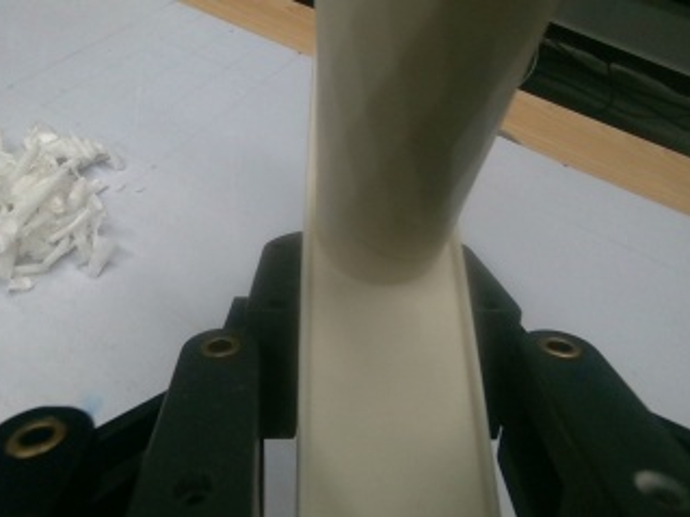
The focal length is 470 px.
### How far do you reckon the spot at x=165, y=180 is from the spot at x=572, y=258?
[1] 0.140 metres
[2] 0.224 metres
2

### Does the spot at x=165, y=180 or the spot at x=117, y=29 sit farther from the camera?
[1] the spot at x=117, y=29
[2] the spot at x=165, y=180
1

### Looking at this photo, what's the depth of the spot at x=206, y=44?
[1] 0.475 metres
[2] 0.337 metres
2

